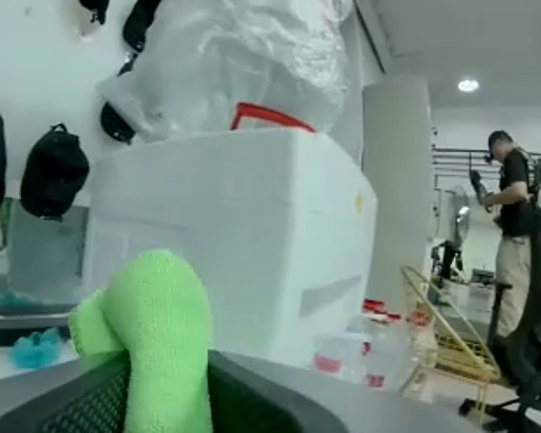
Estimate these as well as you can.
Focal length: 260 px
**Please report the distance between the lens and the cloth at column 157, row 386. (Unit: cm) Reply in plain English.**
Relative to the camera, the cloth at column 157, row 386 sits at a depth of 8cm.

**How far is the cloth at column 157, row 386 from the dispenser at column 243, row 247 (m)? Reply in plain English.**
The dispenser at column 243, row 247 lies at a distance from the cloth at column 157, row 386 of about 0.09m.

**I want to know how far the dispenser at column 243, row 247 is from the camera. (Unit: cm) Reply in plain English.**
The estimated depth of the dispenser at column 243, row 247 from the camera is 16cm.

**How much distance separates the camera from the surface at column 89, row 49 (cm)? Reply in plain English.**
From the viewpoint of this photo, the surface at column 89, row 49 is 58cm away.

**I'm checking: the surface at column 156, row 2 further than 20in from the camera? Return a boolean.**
true

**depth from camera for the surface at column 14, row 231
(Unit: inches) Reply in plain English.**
Seen from the camera, the surface at column 14, row 231 lies at a depth of 20in.

